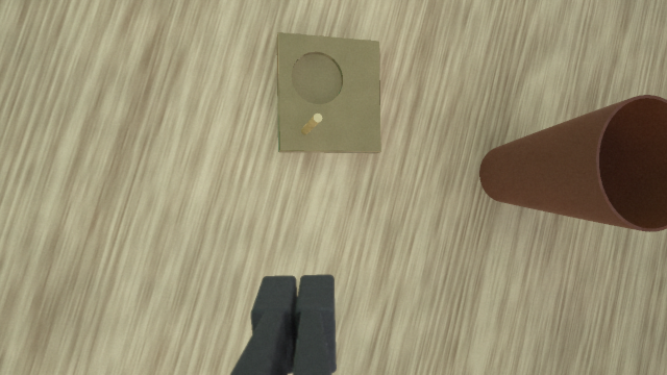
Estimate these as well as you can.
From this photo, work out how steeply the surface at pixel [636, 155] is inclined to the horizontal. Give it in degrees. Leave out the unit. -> 84
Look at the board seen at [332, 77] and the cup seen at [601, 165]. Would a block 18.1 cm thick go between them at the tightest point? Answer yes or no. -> No.
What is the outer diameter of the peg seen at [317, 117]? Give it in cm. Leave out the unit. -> 0.5
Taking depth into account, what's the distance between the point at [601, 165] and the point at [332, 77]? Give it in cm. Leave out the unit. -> 18.8
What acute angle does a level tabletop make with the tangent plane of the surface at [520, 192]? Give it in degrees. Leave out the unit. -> 83
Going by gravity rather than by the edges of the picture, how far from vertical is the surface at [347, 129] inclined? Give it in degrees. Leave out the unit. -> 90
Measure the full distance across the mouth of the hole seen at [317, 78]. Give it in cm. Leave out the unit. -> 3.6
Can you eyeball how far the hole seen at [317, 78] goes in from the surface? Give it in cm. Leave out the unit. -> 0.4
